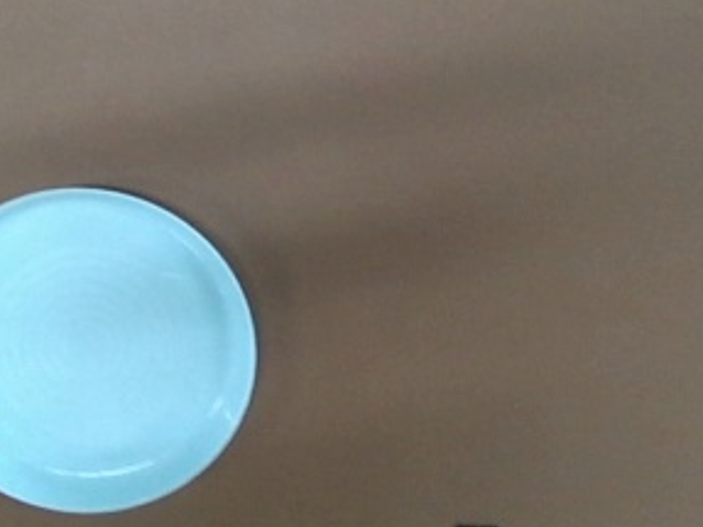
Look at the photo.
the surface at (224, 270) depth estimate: 509 millimeters
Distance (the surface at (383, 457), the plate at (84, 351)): 182 millimeters
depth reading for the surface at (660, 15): 513 millimeters
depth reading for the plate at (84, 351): 516 millimeters
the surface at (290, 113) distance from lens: 499 millimeters
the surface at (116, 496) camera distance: 533 millimeters
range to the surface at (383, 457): 560 millimeters
